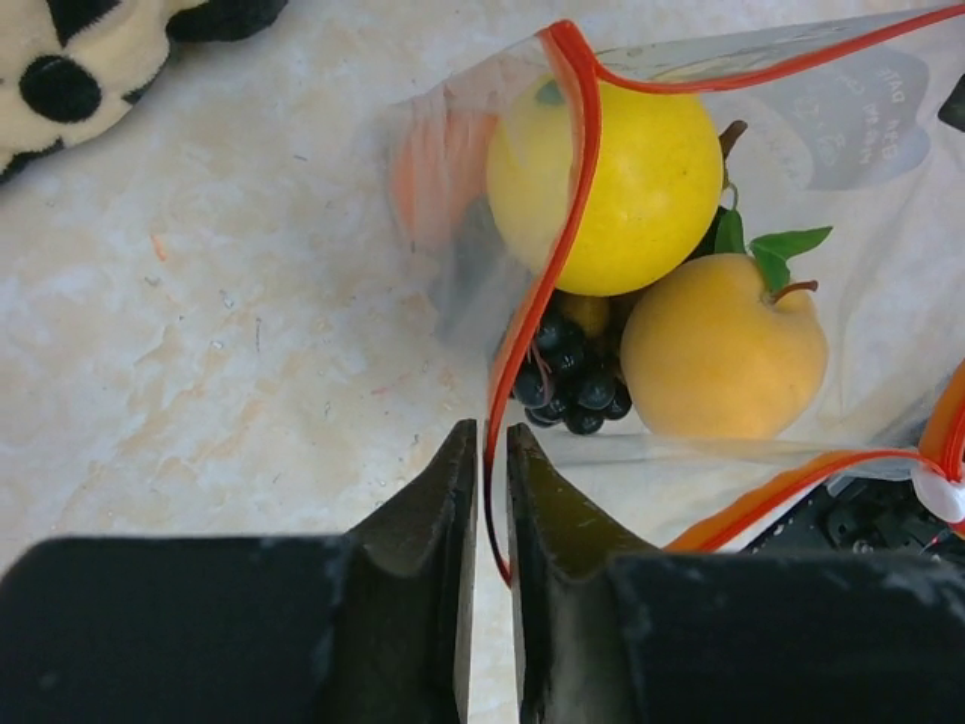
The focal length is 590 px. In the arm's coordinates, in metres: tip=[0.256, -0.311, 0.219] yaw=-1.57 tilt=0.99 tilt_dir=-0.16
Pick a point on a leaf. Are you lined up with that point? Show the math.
Leaf: pixel (729, 242)
Going straight down, the gripper lands at: (416, 430)
Error right in the image ≈ 0.113 m
Error up in the image ≈ 0.078 m
Image right, in the arm's axes = (cos(yaw), sin(yaw)) = (cos(-1.57), sin(-1.57)) = (0.001, -1.000)
Image up, in the arm's axes = (-sin(yaw), cos(yaw)) = (1.000, 0.001)
Move = error right * image right + error up * image up = 0.113 * (0.001, -1.000) + 0.078 * (1.000, 0.001) = (0.078, -0.113) m
Goal = tip + move = (0.256, -0.311) + (0.078, -0.113) = (0.334, -0.424) m
Length of the move = sqrt(0.078^2 + (-0.113)^2) = 0.137 m
Lined up (within 0.02 m)? 0.137 >= 0.02, so no
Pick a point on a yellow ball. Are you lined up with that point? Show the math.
Yellow ball: pixel (655, 192)
Going straight down, the gripper lands at: (416, 430)
Error right in the image ≈ 0.057 m
Error up in the image ≈ 0.078 m
Image right, in the arm's axes = (cos(yaw), sin(yaw)) = (cos(-1.57), sin(-1.57)) = (0.001, -1.000)
Image up, in the arm's axes = (-sin(yaw), cos(yaw)) = (1.000, 0.001)
Move = error right * image right + error up * image up = 0.057 * (0.001, -1.000) + 0.078 * (1.000, 0.001) = (0.078, -0.057) m
Goal = tip + move = (0.256, -0.311) + (0.078, -0.057) = (0.334, -0.368) m
Length of the move = sqrt(0.078^2 + (-0.057)^2) = 0.097 m
Lined up (within 0.02 m)? 0.097 >= 0.02, so no
